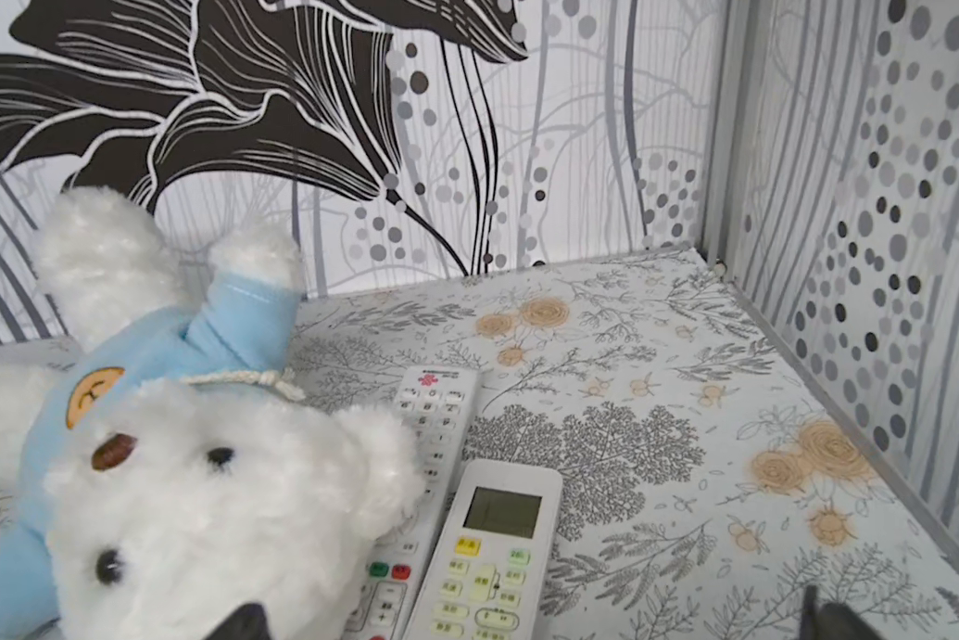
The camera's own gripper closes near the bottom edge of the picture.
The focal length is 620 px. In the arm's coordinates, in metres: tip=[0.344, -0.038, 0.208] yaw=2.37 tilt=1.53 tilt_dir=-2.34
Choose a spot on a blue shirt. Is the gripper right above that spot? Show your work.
Blue shirt: at (130, 352)
Spot straight below the gripper: below the picture
Offset right in the picture ≈ -0.200 m
Offset up in the picture ≈ 0.180 m
Picture right, in the arm's axes = (cos(yaw), sin(yaw)) = (cos(2.37), sin(2.37)) = (-0.717, 0.697)
Picture up, in the arm's axes = (-sin(yaw), cos(yaw)) = (-0.697, -0.717)
Move = offset right * picture right + offset up * picture up = -0.200 * (-0.717, 0.697) + 0.180 * (-0.697, -0.717) = (0.018, -0.268) m
Target = tip + move = (0.344, -0.038) + (0.018, -0.268) = (0.362, -0.306) m
Length of the move = sqrt(0.018^2 + (-0.268)^2) = 0.269 m
Lined up (within 0.02 m)? 0.269 >= 0.02, so no
